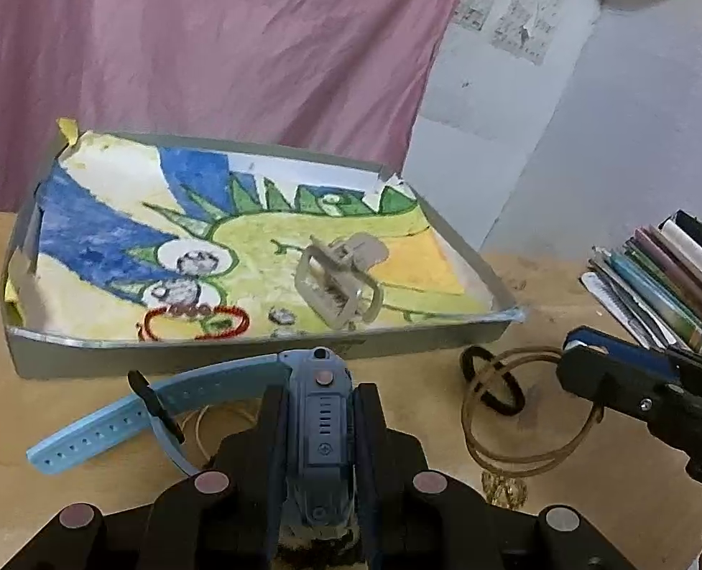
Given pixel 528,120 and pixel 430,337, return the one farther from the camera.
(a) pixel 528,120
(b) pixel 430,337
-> a
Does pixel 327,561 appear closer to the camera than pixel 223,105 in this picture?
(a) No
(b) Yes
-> b
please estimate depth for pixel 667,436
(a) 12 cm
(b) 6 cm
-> a
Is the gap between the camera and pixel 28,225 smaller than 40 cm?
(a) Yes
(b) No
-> a
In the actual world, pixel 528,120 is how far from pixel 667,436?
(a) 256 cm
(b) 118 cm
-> b
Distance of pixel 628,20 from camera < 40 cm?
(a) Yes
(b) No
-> b
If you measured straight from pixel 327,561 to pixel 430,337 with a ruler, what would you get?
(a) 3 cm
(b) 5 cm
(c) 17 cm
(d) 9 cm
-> c
